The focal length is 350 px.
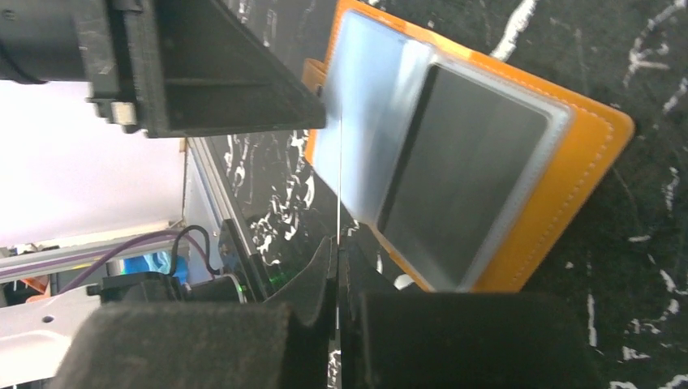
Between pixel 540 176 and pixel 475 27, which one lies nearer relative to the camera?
pixel 540 176

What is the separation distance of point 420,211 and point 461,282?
0.03m

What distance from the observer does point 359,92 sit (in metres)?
0.18

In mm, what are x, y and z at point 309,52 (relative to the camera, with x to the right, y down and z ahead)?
(-23, -97, 233)

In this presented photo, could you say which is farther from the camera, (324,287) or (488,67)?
(488,67)

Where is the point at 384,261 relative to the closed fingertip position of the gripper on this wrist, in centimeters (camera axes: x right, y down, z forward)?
(2.4, 1.7, 4.9)

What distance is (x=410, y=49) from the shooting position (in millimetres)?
148

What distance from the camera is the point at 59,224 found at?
0.59 m

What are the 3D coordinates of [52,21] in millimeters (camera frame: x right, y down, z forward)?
(-116, -70, 138)

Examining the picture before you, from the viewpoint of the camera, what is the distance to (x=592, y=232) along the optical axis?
0.359 feet

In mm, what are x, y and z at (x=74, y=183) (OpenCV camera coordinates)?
(-429, -23, 551)

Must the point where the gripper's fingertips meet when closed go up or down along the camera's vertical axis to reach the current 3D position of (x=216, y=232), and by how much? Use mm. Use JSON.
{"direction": "down", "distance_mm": 30}

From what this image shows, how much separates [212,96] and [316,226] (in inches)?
4.82

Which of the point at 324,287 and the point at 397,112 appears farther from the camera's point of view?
the point at 397,112

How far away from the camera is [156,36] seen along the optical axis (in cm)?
14.2

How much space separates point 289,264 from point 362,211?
139 mm

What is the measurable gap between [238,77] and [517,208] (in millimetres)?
133

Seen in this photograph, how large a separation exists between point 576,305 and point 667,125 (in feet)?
0.20

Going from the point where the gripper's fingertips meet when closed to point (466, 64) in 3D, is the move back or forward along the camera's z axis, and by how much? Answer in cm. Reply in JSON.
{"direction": "back", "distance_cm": 2.2}

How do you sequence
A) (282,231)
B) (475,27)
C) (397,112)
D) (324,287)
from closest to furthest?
(324,287) < (475,27) < (397,112) < (282,231)

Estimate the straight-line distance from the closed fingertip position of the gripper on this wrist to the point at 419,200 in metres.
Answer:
0.04

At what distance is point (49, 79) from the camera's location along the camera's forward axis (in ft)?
0.51

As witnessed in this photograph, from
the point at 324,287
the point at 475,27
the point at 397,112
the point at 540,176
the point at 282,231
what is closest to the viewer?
the point at 324,287

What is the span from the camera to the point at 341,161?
201mm

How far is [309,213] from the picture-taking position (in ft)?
0.86

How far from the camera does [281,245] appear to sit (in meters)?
0.32

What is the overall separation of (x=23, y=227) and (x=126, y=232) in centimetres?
15.2
